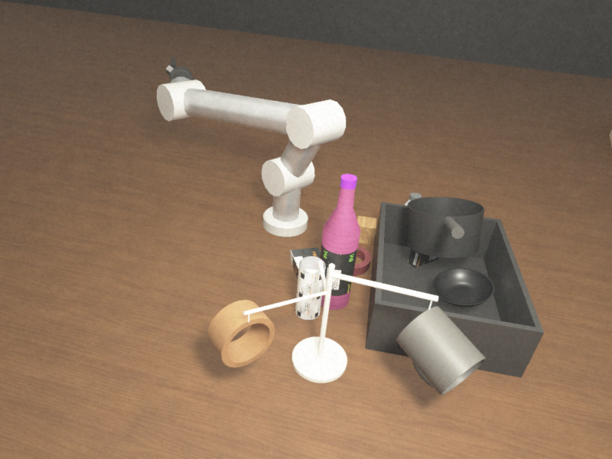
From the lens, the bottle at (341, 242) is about 88cm away.
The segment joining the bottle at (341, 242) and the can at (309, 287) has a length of 11cm.
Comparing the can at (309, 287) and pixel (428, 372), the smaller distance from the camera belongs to pixel (428, 372).
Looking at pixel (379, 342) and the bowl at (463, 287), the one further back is the bowl at (463, 287).
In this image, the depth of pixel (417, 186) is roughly 152cm.
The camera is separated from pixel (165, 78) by 241cm.
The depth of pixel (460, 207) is 109cm.
